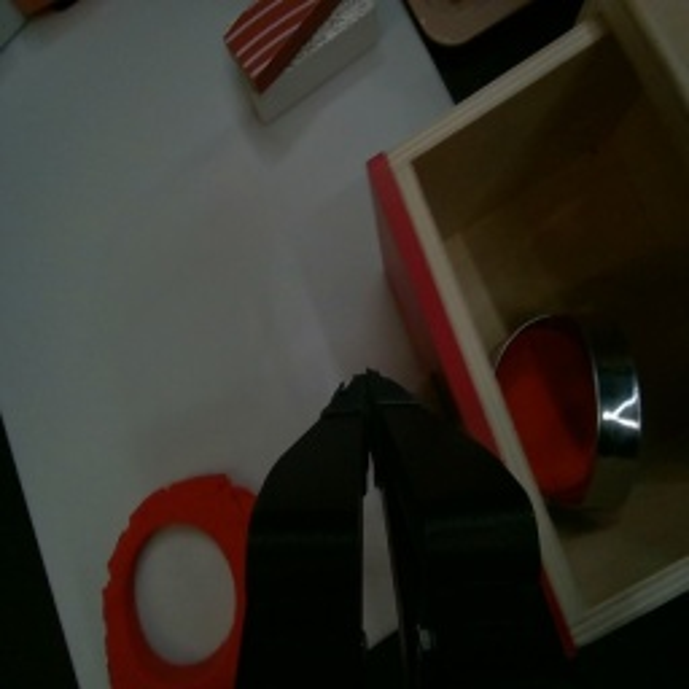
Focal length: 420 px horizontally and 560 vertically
**Please tell me the depth of the point at (286, 294) as seen from the camera. Answer in centimetres. Roughly is fine.**
22

**Work out how far the point at (321, 321) is from the camera's viewpoint. Answer in centimetres. Roughly is fine.**
22

**how far away is the point at (117, 216) from the camera in this shot
Answer in centimetres. Roughly is fine.**
24

**Give the depth of the point at (281, 407) relative to the camera. Answer in centimetres. Roughly is fine.**
21

